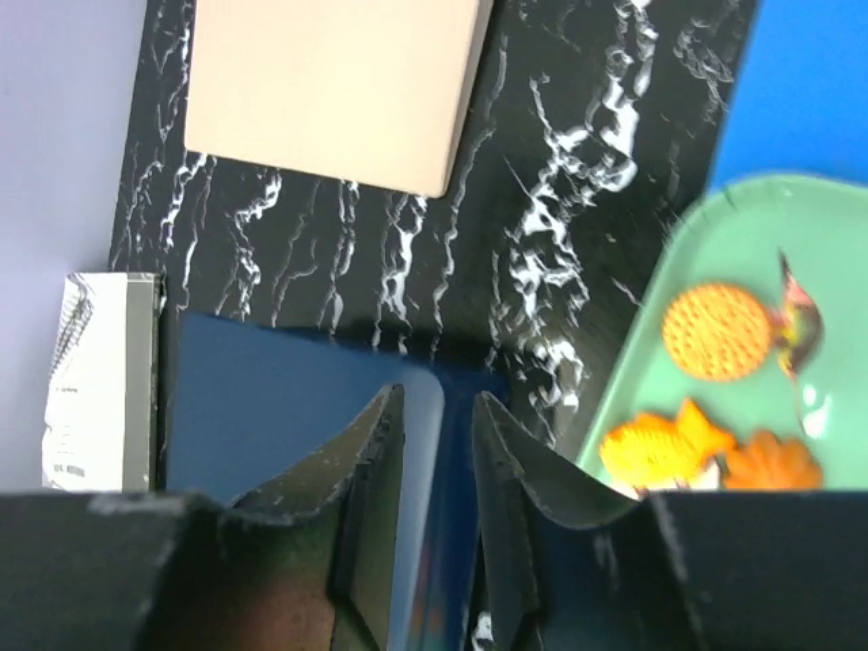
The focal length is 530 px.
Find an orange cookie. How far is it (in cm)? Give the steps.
Pixel: (719, 332)
Endpoints: (718, 282), (718, 380)
Apparent size = 380 - 282 = 98 px
True size ≈ 4.7 cm
Distance = focal length * true size / apparent size = 530 * 4.7 / 98 = 25.4 cm
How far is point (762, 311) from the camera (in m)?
0.246
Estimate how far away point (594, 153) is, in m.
0.312
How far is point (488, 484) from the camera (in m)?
0.096
